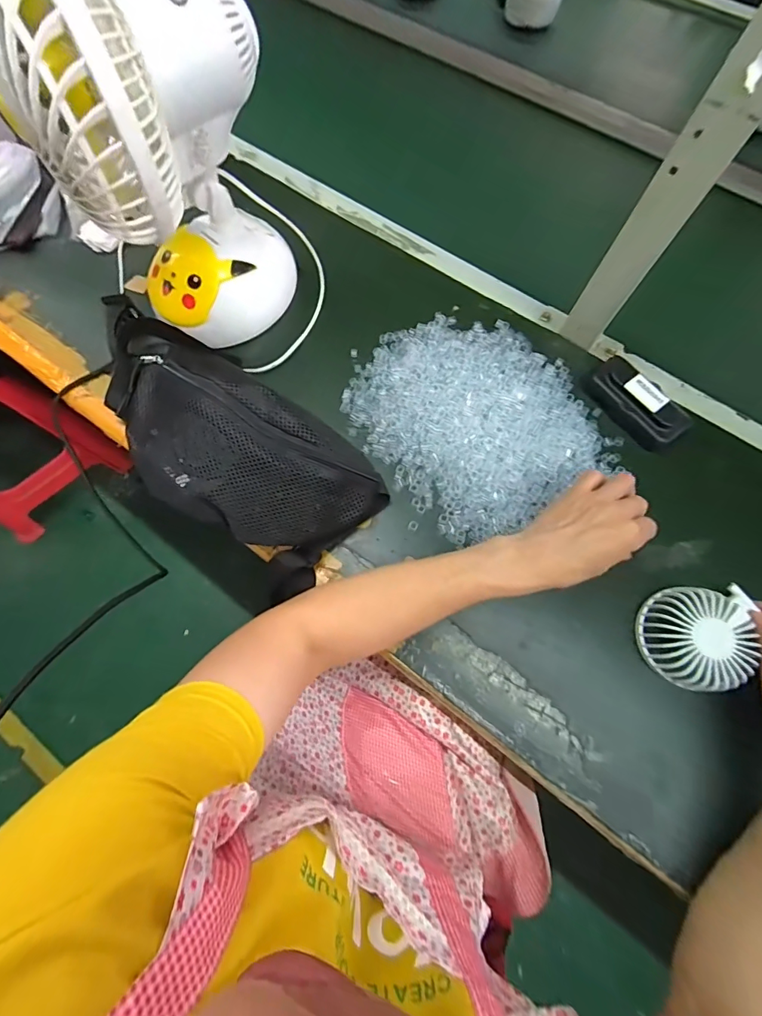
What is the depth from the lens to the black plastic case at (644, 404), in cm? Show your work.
Edges: (596, 367), (675, 442)
Physical size parallel to the image plane ≈ 11.5 cm
Size in pixels = √((675 − 596)² + (442 − 367)²) = 109 px
Focal length ≈ 430 px
Distance = focal length × physical size ÷ size in pixels = 430 × 11.5 ÷ 109 = 45.4 cm
